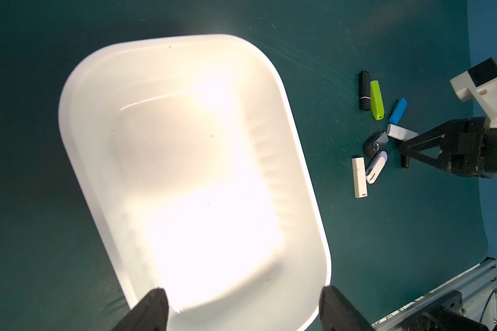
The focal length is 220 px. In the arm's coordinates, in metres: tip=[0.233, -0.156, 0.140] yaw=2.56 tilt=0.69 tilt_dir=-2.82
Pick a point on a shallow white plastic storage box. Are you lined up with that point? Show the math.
Shallow white plastic storage box: pixel (64, 120)
Spot straight below the gripper: (187, 223)
Gap right in the image ≈ -0.080 m
Gap up in the image ≈ 0.073 m
Image right, in the arm's axes = (cos(yaw), sin(yaw)) = (cos(2.56), sin(2.56)) = (-0.836, 0.549)
Image up, in the arm's axes = (-sin(yaw), cos(yaw)) = (-0.549, -0.836)
Move = gap right · image right + gap up · image up = -0.080 · (-0.836, 0.549) + 0.073 · (-0.549, -0.836) = (0.027, -0.105) m
Goal = tip + move = (0.233, -0.156) + (0.027, -0.105) = (0.260, -0.261) m
Distance to move = √(0.027² + (-0.105)²) = 0.108 m
Lined up (within 0.02 m)? 0.108 ≥ 0.02, so no
